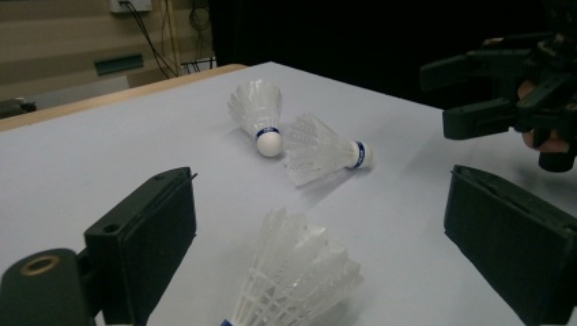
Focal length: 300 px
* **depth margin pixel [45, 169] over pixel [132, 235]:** 205mm
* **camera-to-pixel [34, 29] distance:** 1074mm
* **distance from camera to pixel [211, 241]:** 208mm
